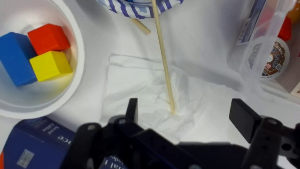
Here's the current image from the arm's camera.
Input: Please determine how far apart the surface at (23, 90) and the surface at (159, 78) are. Measure in cm.
Output: 17.9 centimeters
Input: Need to know the nearer one: the surface at (23, 90) or the plain bowl at pixel (81, 56).
Output: the plain bowl at pixel (81, 56)
Input: How far is the patterned bowl at pixel (140, 10) away from the wooden stirrer at pixel (164, 61) (cm)?
Output: 6.9 centimeters
Input: What depth does the camera see the wooden stirrer at pixel (164, 61) at (cm)?
Output: 22.9 centimeters
Input: At what distance from the camera does the surface at (179, 149) appear (cm)?
Output: 8.1 centimeters
Input: Find the distance between the patterned bowl at pixel (140, 10) and the camera. Measure in cm.
Output: 20.6 centimeters
